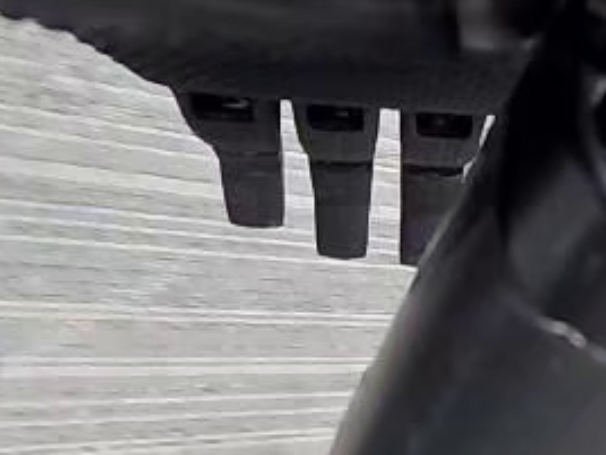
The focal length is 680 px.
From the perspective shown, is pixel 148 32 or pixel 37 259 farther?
pixel 37 259

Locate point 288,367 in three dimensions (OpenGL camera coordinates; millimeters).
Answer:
(-13, -140, -694)

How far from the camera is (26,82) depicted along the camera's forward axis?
0.641 m

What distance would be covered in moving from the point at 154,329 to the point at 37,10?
61.5 centimetres

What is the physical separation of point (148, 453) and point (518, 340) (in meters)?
0.651

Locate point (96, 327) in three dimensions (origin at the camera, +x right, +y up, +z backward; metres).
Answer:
(-0.175, -0.089, -0.649)

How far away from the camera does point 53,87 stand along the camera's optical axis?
2.119ft

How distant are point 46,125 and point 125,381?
22.9 cm

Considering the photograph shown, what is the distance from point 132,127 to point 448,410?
24.66 inches

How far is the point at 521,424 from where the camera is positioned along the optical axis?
6.0 centimetres

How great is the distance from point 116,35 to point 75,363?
614 millimetres

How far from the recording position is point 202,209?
675 millimetres

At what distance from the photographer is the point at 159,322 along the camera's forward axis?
26.10 inches

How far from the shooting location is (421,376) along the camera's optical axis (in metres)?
0.067

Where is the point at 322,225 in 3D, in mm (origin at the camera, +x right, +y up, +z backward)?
(5, 0, -171)

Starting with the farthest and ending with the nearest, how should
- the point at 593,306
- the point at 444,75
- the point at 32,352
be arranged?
the point at 32,352 > the point at 444,75 > the point at 593,306

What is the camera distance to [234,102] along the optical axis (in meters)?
0.118

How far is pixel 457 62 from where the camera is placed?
6.6cm

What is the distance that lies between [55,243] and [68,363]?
10.3 centimetres

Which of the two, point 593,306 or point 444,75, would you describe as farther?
point 444,75

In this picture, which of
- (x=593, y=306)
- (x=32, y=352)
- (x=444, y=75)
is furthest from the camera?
(x=32, y=352)

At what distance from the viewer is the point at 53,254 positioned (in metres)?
0.642

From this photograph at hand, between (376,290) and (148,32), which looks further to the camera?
(376,290)
